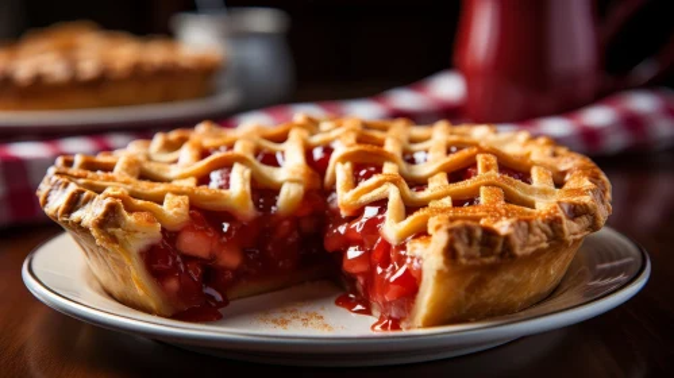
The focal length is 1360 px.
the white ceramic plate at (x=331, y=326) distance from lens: 60.8 cm
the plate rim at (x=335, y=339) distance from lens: 52.3 cm
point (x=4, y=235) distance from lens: 78.6 cm
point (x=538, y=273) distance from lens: 58.5 cm
